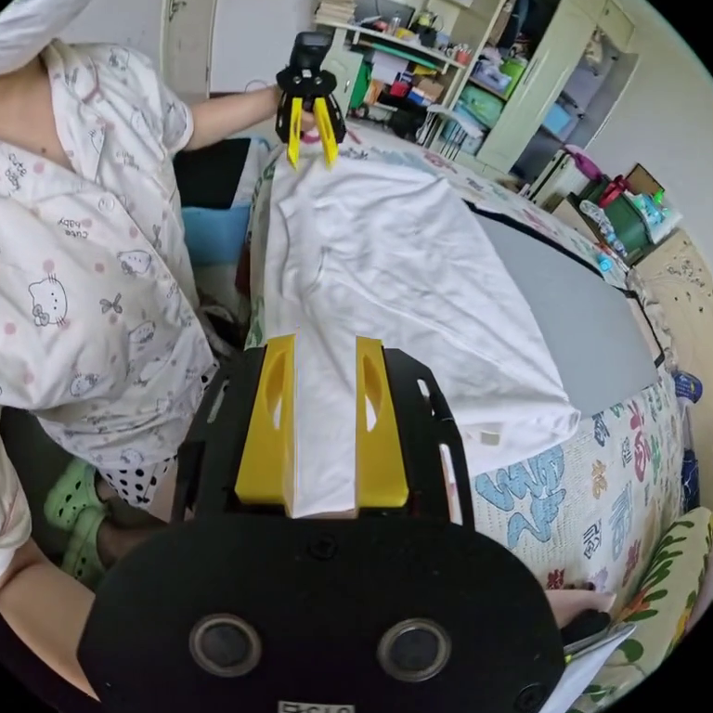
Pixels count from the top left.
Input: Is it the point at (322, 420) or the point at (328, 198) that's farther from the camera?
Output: point at (328, 198)
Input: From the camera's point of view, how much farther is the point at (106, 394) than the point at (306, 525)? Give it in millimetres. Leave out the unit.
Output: 194
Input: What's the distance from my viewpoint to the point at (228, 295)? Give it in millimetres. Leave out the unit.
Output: 876
